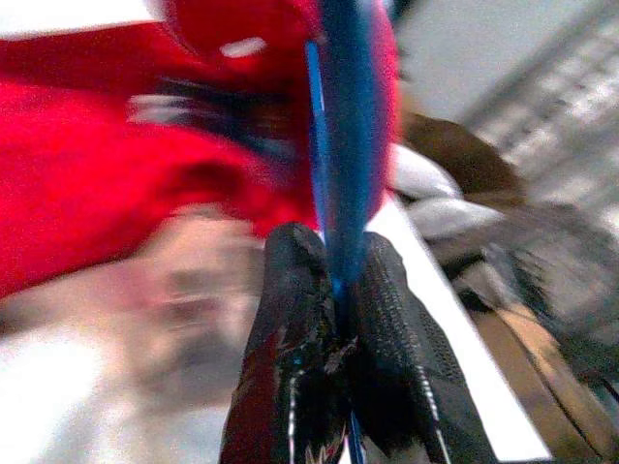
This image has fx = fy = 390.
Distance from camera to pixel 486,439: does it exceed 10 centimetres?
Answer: No
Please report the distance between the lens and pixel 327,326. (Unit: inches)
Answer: 2.6 inches
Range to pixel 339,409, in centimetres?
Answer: 6.4 centimetres
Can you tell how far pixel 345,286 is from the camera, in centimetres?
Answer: 7.2 centimetres
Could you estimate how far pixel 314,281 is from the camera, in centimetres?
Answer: 7.1 centimetres
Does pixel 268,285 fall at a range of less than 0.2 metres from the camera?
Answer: Yes
